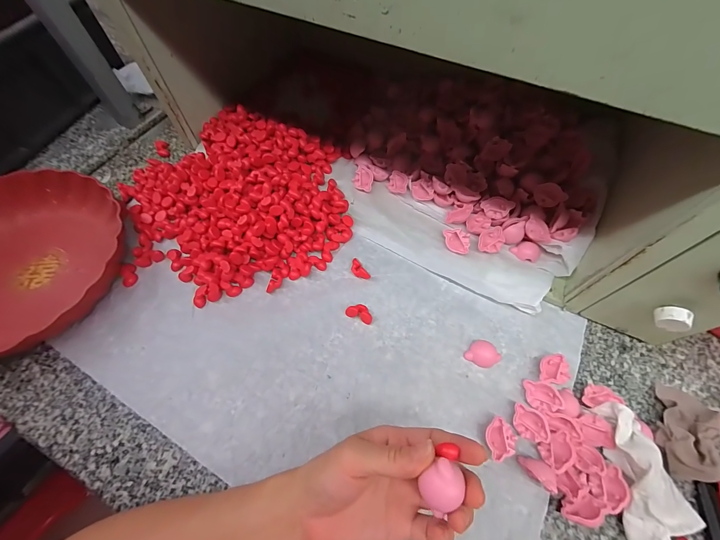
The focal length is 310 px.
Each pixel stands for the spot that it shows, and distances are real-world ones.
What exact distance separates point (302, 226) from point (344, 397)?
0.21 meters

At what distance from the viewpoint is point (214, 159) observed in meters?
0.42

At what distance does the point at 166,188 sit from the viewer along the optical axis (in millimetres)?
413

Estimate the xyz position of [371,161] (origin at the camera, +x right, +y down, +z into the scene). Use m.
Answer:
(0.016, -0.154, 0.439)

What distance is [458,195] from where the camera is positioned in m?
0.40

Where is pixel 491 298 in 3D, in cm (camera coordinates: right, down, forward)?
(15.4, 3.3, 36.1)

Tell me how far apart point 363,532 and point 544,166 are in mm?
436

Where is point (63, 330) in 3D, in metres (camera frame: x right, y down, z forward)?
(-0.321, 0.066, 0.335)

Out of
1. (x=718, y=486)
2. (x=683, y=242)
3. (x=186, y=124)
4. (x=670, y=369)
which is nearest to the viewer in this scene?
(x=683, y=242)

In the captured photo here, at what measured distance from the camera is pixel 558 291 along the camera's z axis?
14.53 inches

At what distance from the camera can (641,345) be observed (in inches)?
13.86

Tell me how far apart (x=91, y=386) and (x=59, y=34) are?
1.427 feet

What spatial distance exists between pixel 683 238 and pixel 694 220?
2.0 cm

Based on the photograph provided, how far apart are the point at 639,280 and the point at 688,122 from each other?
0.16 metres

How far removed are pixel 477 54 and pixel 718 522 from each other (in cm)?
44.0

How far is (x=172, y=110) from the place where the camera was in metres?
0.42

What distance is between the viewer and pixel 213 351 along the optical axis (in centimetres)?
34.0

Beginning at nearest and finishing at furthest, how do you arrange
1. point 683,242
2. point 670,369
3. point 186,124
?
point 683,242 < point 670,369 < point 186,124

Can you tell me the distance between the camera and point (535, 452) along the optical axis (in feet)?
0.98

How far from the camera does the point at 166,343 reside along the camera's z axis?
0.34 metres

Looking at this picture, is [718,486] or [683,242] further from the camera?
[718,486]

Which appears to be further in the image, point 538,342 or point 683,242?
point 538,342

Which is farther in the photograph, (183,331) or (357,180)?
(357,180)
